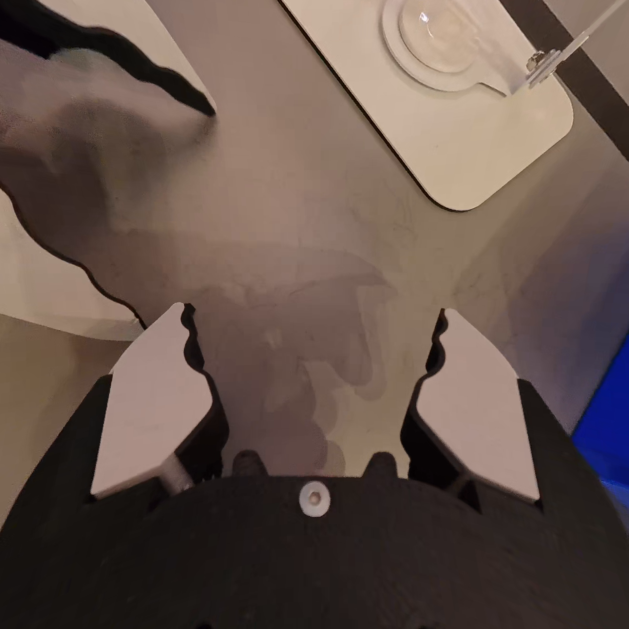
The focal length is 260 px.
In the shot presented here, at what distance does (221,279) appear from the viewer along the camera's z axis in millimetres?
145

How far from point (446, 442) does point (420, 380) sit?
2.1 centimetres

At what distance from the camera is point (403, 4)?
7.16 inches

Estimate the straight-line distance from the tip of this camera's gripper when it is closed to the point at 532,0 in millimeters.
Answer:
334

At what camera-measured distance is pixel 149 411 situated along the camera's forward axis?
70 mm

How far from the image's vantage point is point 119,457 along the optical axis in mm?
60

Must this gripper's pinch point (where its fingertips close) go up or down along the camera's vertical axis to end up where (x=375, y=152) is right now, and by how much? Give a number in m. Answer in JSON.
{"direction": "up", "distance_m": 0.100}

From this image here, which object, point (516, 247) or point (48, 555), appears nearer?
point (48, 555)

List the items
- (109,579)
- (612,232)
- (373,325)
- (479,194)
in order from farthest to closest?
1. (612,232)
2. (479,194)
3. (373,325)
4. (109,579)

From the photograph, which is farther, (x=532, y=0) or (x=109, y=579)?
(x=532, y=0)

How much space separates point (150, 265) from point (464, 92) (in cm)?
24.5

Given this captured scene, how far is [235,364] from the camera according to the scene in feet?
0.46

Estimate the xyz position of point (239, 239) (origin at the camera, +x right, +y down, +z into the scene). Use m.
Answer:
(-0.042, -0.042, 0.150)

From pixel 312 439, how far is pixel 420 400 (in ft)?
0.28

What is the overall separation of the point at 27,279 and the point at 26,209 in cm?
7.8

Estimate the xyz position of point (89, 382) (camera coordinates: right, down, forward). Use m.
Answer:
(-0.107, 0.032, 0.126)

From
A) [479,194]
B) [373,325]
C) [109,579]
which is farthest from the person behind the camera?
[479,194]

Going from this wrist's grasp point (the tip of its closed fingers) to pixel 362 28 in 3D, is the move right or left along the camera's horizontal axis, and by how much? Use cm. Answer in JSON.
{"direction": "right", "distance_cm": 3.2}

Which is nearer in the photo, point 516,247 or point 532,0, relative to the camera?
point 516,247

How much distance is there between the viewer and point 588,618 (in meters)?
0.04

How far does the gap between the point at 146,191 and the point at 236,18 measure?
0.13m

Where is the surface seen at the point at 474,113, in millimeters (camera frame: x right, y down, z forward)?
(117, -147, 193)

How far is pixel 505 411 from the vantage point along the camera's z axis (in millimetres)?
72

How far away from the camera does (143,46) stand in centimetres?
10.8

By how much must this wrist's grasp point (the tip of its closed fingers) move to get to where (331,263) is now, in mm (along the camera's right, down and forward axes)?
(9, -23, 14)

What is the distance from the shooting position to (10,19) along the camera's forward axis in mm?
98

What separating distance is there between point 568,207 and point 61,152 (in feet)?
1.09
